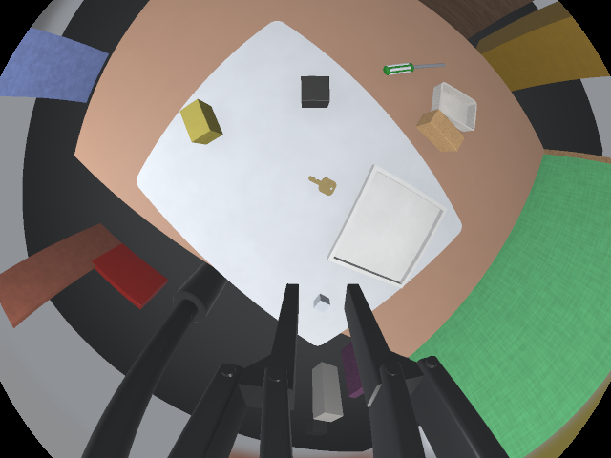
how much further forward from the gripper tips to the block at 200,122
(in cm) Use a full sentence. Counting only the direction the gripper points, the block at 200,122 is ahead of the jaw tips by 20.7 centimeters.
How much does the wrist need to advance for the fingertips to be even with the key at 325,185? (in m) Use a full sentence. For the fingertips to be even with the key at 325,185, the arm must advance 0.258 meters.
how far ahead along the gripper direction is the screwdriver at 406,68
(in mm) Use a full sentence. Along the gripper's pointing direction, the screwdriver at 406,68 lies ahead of the fingertips by 243 millimeters.
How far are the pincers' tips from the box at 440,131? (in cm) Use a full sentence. From the fingertips, the distance to the box at 440,131 comes to 32.6 centimeters.
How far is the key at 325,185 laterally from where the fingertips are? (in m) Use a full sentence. I need to move sideways to line up with the key at 325,185, and the move is 0.023 meters right.
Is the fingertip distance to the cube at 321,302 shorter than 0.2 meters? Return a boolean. false
